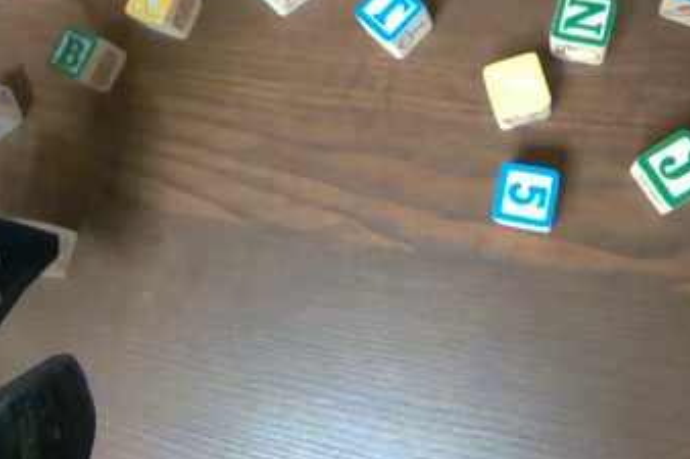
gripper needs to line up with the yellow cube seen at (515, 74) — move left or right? right
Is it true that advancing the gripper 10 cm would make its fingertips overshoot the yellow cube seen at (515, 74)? no
